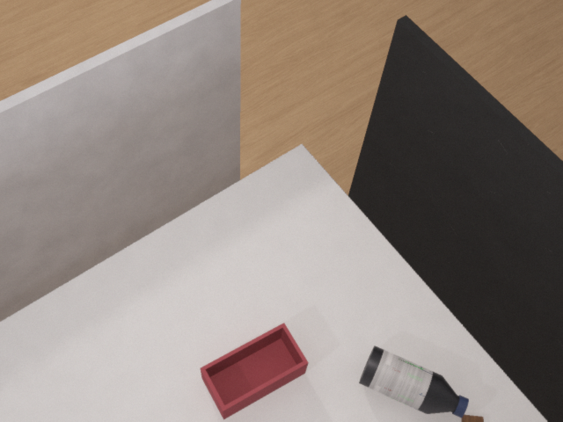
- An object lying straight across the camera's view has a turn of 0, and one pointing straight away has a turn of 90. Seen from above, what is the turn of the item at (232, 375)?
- 30°
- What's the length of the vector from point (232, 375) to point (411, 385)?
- 27 centimetres
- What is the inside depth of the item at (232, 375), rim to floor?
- 5 centimetres
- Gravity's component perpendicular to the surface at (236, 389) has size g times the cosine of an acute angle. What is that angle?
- 0°
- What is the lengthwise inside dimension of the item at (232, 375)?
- 13 centimetres
